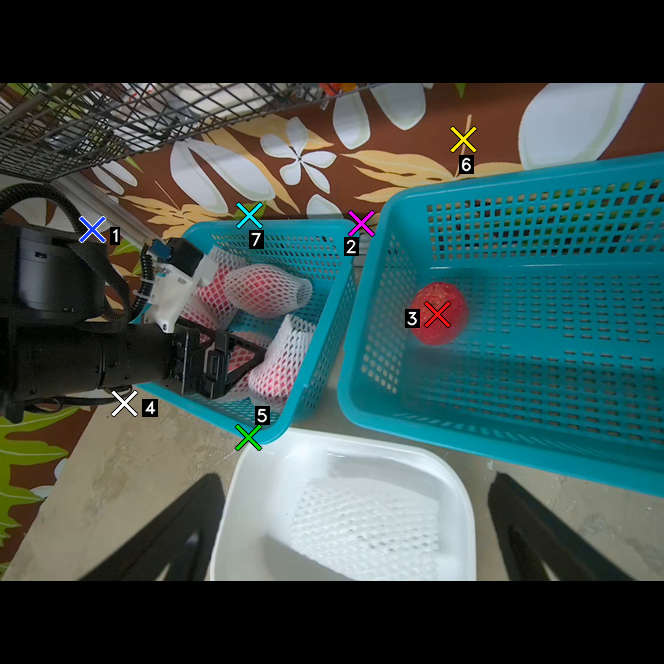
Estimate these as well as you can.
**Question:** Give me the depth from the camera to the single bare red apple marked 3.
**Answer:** 29.4 cm from the camera.

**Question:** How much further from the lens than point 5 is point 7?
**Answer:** Point 7 sits 22.0 cm further back.

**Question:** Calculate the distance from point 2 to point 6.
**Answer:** Straight line: 18.0 cm.

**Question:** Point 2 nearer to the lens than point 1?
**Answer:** Yes.

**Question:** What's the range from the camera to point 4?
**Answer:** Looks like 55.9 cm.

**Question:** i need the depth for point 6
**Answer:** The depth is 27.4 cm.

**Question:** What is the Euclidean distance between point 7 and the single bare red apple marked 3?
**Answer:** roughly 37.4 cm

